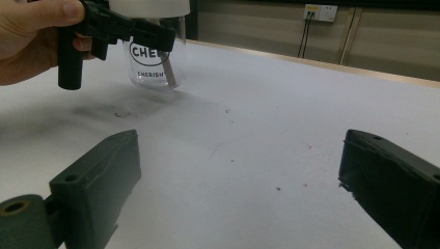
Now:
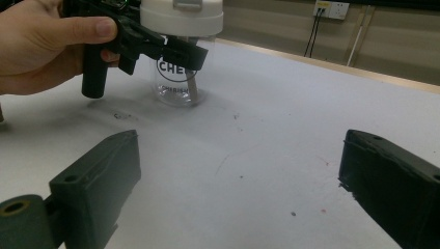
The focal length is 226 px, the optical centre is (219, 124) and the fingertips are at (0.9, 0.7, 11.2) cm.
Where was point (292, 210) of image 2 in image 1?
[285, 198]
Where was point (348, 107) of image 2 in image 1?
[335, 100]
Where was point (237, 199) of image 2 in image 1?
[231, 186]
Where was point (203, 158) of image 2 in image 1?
[197, 148]
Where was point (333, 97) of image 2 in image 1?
[321, 91]
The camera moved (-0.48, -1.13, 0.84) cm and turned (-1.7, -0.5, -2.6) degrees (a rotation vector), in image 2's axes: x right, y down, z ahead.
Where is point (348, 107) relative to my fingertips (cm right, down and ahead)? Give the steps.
Match in image 1: (335, 100)
Lens distortion: small
Without the rotation = (335, 100) rotated by (1.7, 0.5, 2.6) degrees = (339, 98)
Parallax in x = 339 − 348 = -9 px, too small to triangulate
Depth by eye ≈ 27.5 cm
Right of the camera = (x − centre x) × depth / focal length = (348 − 219) × 27.5 / 226 = 15.7 cm
Down from the camera = (y − centre y) × depth / focal length = (107 − 124) × 27.5 / 226 = -2.1 cm
Offset = (right, down, depth) − fingertips = (15.7, -2.1, 27.5) − (0.9, 0.7, 11.2) = (14.8, -2.8, 16.3) cm
Between the fingers? no
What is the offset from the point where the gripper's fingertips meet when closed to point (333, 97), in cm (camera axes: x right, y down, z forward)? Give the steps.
Match in image 1: (321, 91)
Lens distortion: small
Without the rotation = (321, 91) rotated by (1.7, 0.5, 2.6) degrees = (325, 89)
Parallax in x = 325 − 333 = -8 px, too small to triangulate
Depth by eye ≈ 29.6 cm
Right of the camera = (x − centre x) × depth / focal length = (333 − 219) × 29.6 / 226 = 14.9 cm
Down from the camera = (y − centre y) × depth / focal length = (97 − 124) × 29.6 / 226 = -3.5 cm
Offset = (right, down, depth) − fingertips = (14.9, -3.5, 29.6) − (0.9, 0.7, 11.2) = (14.0, -4.2, 18.4) cm
Between the fingers? no
